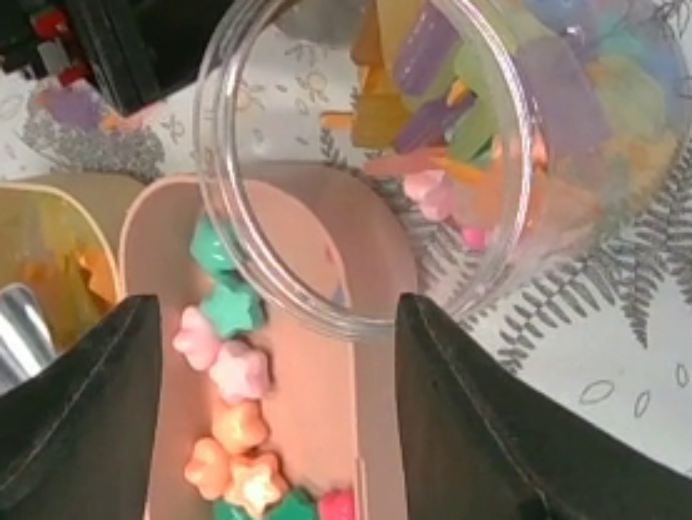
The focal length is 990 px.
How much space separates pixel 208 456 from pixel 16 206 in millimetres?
129

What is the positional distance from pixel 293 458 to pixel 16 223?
151mm

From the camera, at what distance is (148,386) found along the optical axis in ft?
0.440

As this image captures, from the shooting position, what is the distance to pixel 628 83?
0.724 feet

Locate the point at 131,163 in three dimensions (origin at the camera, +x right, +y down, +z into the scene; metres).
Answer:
(-0.088, -0.039, 0.394)

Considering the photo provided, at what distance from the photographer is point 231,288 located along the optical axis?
348 millimetres

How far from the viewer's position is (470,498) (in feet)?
0.291

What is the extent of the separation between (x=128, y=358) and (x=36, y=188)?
10.39 inches

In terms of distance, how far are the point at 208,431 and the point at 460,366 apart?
0.916ft

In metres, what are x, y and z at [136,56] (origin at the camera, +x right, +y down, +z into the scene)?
(-0.048, -0.047, 0.220)

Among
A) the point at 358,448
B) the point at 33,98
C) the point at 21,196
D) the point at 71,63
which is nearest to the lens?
the point at 71,63

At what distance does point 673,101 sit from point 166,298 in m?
0.190

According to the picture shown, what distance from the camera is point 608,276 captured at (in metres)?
0.283

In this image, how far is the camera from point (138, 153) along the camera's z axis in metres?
0.389

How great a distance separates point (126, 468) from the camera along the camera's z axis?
11.5cm

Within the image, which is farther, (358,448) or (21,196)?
(21,196)

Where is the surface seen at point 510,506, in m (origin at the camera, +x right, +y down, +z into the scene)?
(0.012, 0.018, 0.074)

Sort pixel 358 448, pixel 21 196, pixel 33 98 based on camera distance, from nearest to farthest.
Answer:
1. pixel 358 448
2. pixel 21 196
3. pixel 33 98

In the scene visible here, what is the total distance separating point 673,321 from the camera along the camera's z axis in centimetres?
27.5

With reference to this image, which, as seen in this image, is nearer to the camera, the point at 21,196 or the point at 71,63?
the point at 71,63

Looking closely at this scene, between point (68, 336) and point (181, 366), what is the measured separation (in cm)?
5.3

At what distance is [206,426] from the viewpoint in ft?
1.237

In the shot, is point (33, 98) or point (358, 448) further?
point (33, 98)
